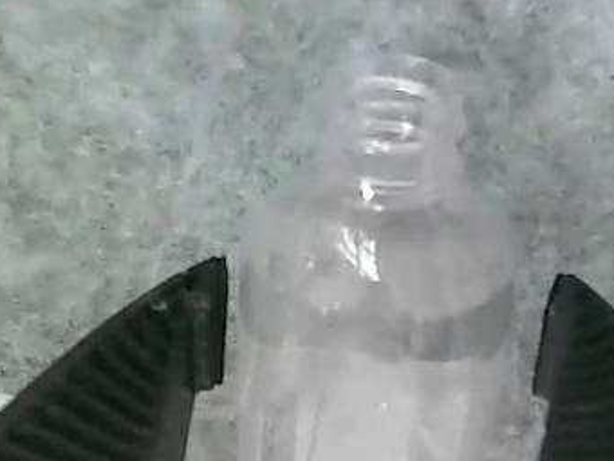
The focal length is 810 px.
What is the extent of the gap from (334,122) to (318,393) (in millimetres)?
49

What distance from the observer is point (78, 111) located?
138 mm

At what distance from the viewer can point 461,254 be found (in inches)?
5.45

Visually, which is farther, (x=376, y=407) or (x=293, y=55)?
(x=376, y=407)

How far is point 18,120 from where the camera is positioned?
14.0cm

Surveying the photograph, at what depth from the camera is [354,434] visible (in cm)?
15.3

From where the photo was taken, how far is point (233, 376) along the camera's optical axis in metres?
0.155

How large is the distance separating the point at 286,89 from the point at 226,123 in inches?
0.48

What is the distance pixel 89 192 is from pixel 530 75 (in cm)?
7.9

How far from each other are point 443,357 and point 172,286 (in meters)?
0.049

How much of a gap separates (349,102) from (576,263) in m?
0.050

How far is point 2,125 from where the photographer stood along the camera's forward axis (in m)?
0.141

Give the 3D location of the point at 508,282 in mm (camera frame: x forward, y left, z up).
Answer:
(144, -35, -9)

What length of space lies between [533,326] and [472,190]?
29 mm

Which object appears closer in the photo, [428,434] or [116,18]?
[116,18]

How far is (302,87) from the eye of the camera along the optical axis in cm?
13.1

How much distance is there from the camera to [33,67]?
0.440 feet

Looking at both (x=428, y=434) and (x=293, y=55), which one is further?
(x=428, y=434)

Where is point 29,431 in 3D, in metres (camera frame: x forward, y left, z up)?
(0.096, 0.032, -0.023)

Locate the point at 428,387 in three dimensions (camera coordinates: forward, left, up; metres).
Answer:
(0.148, -0.022, -0.028)

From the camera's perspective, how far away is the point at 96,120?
13.8 centimetres
